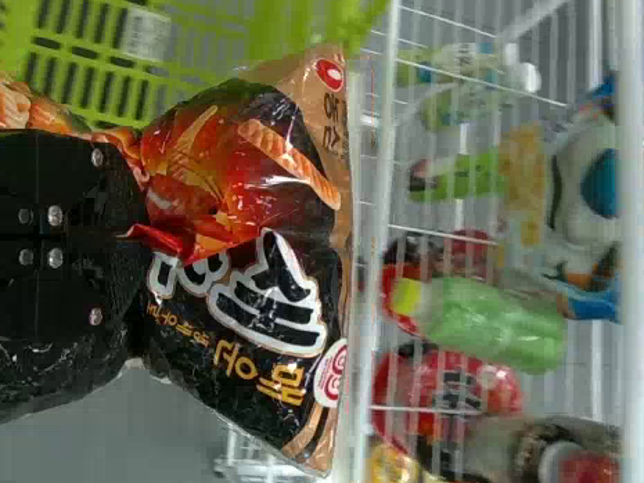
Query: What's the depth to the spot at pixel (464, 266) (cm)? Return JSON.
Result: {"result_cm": 55.8}
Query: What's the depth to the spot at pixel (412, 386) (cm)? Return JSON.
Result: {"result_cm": 56.6}
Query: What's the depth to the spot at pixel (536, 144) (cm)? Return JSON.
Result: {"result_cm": 49.3}
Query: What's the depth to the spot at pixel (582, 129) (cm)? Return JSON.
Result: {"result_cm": 45.4}
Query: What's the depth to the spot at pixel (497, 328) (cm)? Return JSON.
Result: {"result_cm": 44.9}
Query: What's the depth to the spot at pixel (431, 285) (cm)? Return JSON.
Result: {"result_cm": 45.5}
